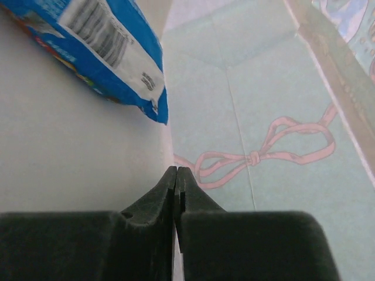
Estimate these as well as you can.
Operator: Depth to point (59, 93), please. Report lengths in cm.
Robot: 10.1 centimetres
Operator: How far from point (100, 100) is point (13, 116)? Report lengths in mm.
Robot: 53 millimetres
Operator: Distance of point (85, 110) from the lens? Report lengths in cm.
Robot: 11.6 centimetres
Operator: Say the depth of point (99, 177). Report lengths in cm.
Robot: 11.5 centimetres
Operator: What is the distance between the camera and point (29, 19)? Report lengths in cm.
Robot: 9.0 centimetres
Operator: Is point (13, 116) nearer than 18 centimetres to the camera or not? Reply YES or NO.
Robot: YES
